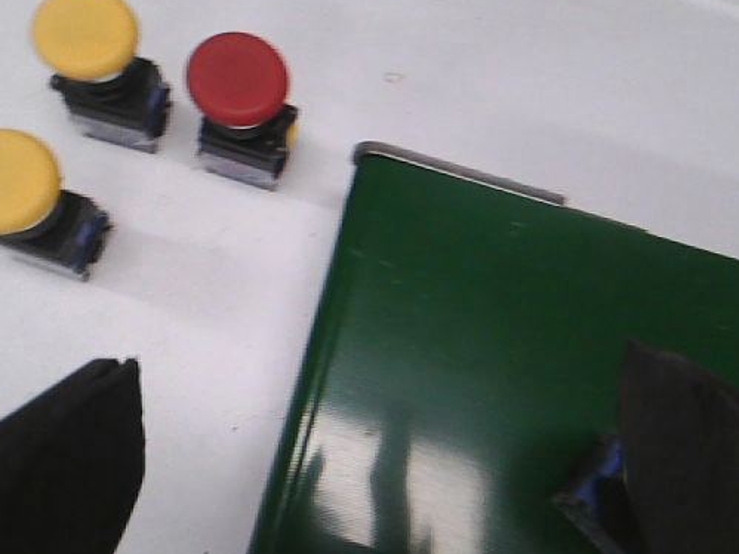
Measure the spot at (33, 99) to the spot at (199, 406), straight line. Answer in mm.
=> The distance is about 161 millimetres.
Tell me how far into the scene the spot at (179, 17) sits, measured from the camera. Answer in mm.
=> The spot at (179, 17) sits about 351 millimetres away.
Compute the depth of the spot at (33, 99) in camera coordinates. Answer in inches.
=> Roughly 13.1 inches.
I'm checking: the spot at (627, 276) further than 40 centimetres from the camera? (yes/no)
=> No.
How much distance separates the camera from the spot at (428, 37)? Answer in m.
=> Approximately 0.363 metres.
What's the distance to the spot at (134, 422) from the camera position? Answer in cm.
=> 10.6 centimetres from the camera.
